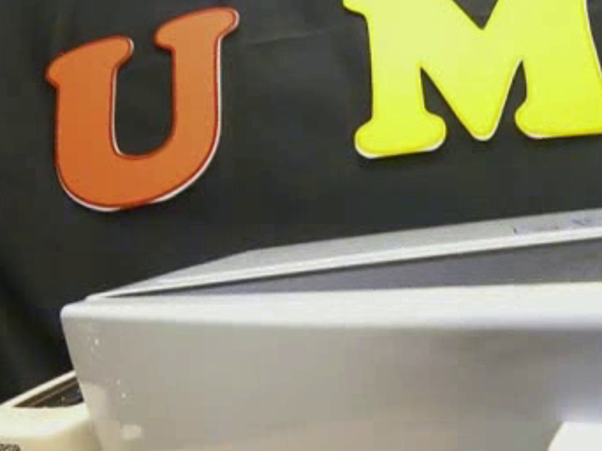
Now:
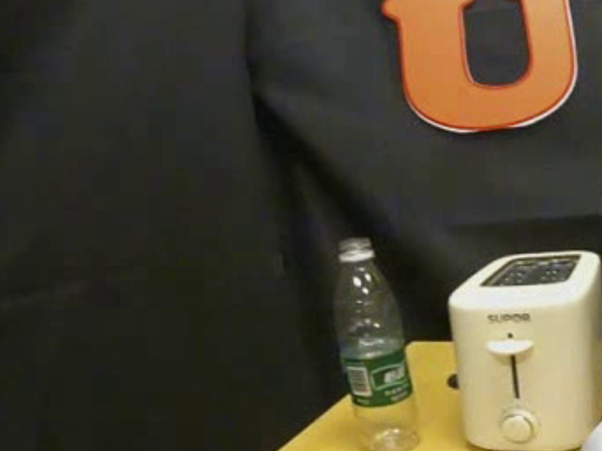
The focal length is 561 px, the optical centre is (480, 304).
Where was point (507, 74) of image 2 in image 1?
[151, 140]
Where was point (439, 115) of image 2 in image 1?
[86, 192]
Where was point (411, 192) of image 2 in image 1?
[67, 282]
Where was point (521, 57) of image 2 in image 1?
[166, 118]
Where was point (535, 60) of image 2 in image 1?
[179, 121]
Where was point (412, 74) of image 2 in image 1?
[64, 147]
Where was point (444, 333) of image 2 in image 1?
hidden
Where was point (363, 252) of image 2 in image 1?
out of view
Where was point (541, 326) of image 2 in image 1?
out of view
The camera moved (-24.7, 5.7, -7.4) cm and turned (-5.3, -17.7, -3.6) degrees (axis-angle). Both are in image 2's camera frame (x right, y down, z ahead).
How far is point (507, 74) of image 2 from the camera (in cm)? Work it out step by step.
In image 1: (151, 140)
Lens distortion: too large to triangulate
Depth ≈ 75.9 cm
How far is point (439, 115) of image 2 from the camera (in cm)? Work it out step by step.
In image 1: (86, 192)
Lens distortion: too large to triangulate
Depth ≈ 78.6 cm
